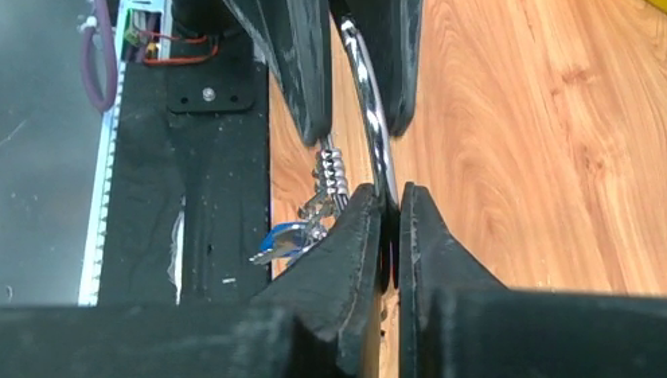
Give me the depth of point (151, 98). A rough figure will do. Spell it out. Forty-nine centimetres.
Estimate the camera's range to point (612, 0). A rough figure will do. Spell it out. Fifty-five centimetres.
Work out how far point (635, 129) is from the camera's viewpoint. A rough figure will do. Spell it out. Forty-nine centimetres.
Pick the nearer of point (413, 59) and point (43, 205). Point (413, 59).
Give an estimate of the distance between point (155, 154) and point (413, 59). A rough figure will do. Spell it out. Thirty-seven centimetres.
